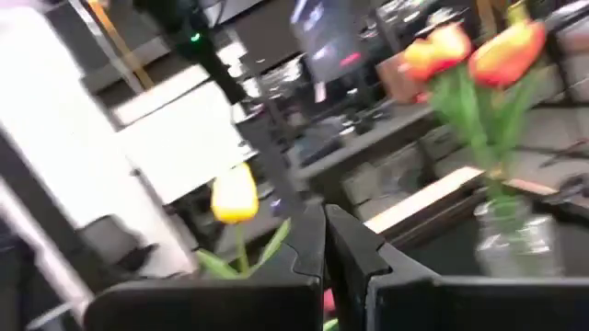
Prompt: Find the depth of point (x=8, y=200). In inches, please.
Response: 18.8 inches

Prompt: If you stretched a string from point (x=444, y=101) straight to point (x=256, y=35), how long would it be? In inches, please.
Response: 126.1 inches

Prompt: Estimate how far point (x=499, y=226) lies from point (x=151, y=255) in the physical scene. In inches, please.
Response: 140.9 inches

